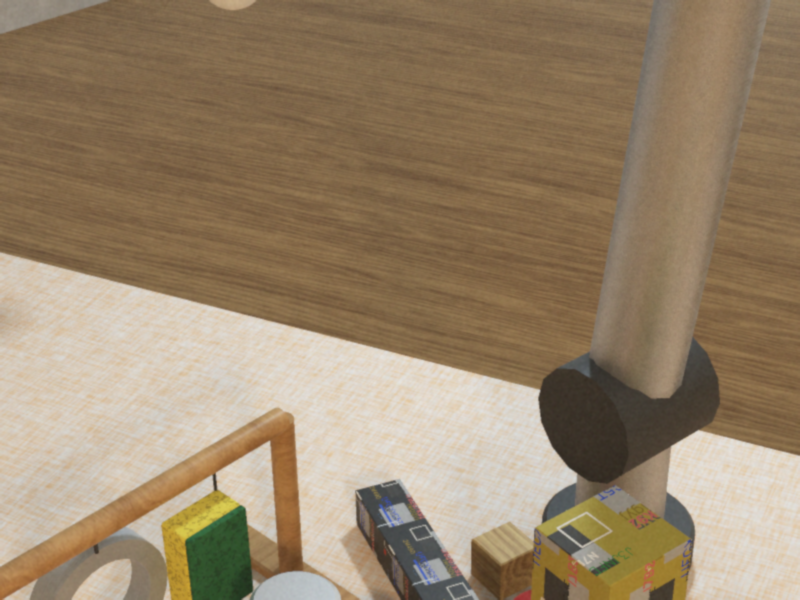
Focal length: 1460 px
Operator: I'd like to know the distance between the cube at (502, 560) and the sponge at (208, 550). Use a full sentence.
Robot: The cube at (502, 560) and the sponge at (208, 550) are 25.0 cm apart.
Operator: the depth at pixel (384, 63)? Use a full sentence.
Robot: Pixel (384, 63) sits 410.6 cm from the camera.
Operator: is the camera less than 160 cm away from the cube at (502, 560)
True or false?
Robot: true
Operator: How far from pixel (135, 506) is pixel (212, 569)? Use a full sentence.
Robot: The distance separating pixel (212, 569) and pixel (135, 506) is roughly 8.8 cm.
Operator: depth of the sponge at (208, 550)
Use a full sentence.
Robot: Relative to the camera, the sponge at (208, 550) sits at a depth of 108.3 cm.
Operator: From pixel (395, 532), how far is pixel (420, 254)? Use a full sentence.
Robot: The actual distance between pixel (395, 532) and pixel (420, 254) is close to 197.6 cm.
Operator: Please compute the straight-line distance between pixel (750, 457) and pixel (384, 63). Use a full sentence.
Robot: The distance separating pixel (750, 457) and pixel (384, 63) is roughly 288.3 cm.
